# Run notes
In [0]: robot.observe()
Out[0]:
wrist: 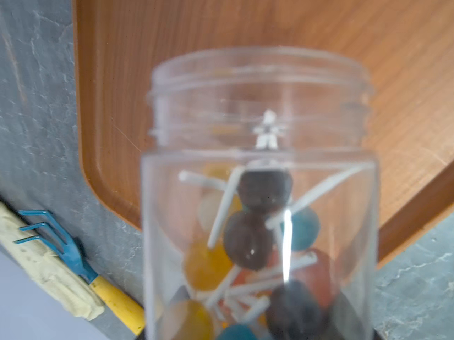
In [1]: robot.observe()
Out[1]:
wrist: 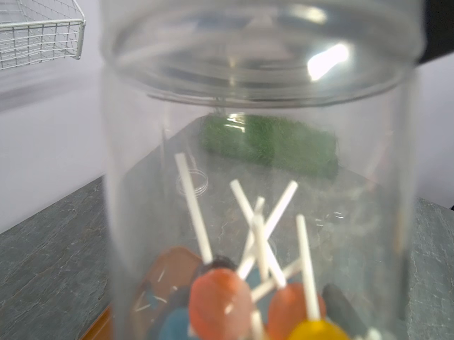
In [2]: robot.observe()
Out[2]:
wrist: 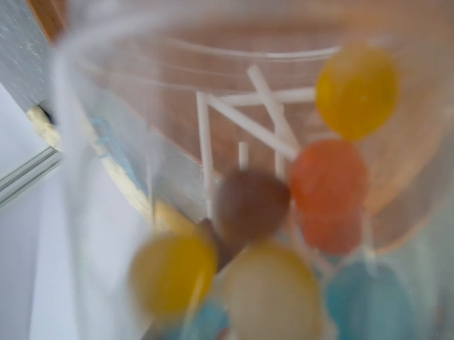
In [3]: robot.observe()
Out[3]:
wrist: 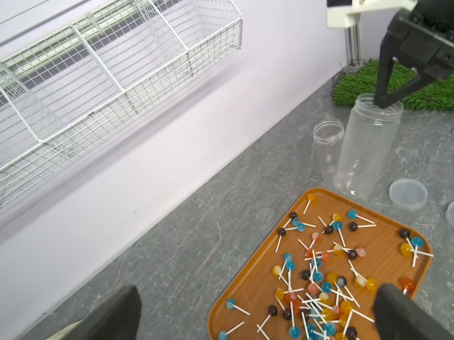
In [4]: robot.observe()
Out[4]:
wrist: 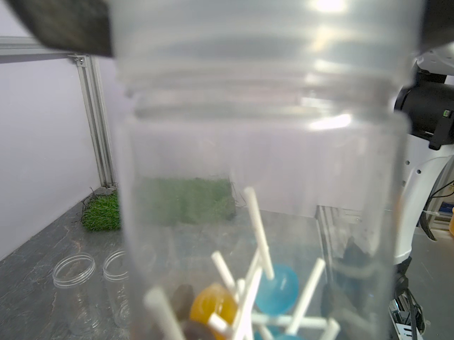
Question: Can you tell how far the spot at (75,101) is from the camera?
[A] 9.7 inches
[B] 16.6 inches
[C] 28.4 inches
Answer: [C]

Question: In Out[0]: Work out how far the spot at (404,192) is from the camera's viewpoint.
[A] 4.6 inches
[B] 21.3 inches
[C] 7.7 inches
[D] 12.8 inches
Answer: [A]

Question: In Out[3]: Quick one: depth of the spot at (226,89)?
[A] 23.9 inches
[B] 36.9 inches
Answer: [A]

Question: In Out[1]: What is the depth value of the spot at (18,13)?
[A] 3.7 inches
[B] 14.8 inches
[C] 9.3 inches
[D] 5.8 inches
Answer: [B]

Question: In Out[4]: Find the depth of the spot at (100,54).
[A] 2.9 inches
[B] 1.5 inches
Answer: [A]

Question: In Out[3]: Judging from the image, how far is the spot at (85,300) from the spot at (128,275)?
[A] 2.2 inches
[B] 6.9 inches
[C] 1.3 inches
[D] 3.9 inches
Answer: [D]

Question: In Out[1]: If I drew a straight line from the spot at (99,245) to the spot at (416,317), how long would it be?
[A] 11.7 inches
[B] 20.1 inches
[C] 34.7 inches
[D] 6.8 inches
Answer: [B]

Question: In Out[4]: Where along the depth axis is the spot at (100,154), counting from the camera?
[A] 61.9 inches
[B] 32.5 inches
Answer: [B]

